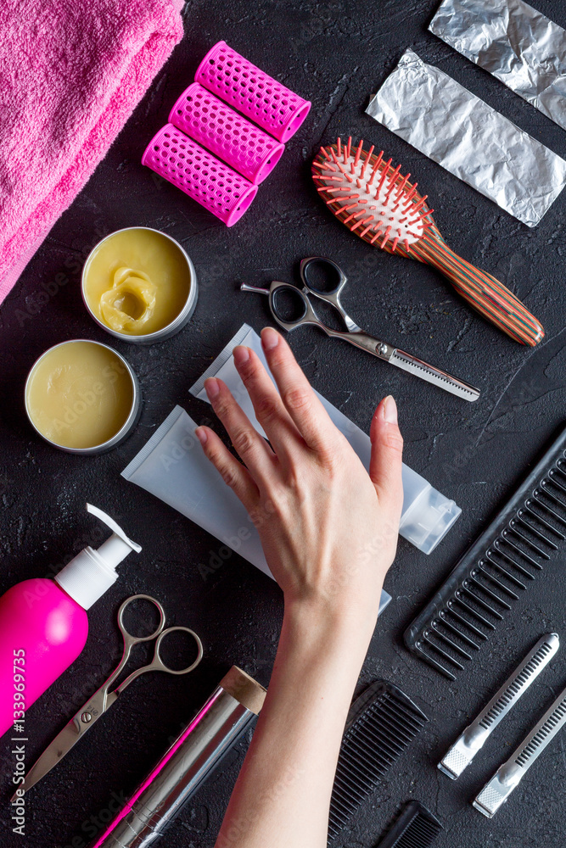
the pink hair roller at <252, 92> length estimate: 3 inches.
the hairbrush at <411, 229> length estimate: 7 inches.
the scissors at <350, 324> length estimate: 7 inches.
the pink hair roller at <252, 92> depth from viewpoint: 19 inches.
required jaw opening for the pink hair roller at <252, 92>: 1 inch.
